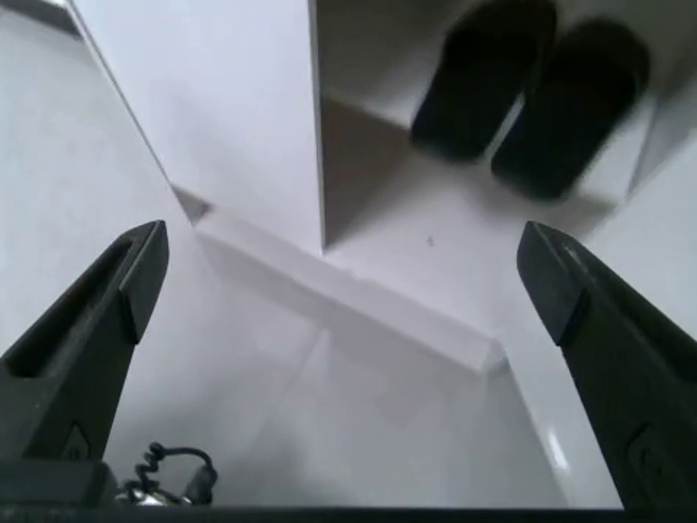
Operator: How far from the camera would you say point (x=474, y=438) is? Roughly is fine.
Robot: about 76 cm
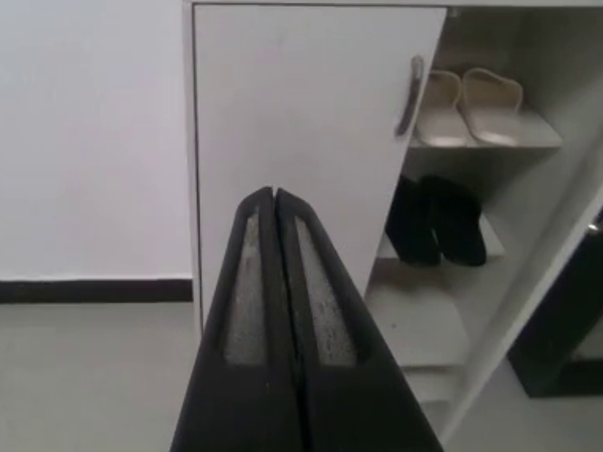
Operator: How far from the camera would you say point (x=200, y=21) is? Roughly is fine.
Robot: about 52 cm
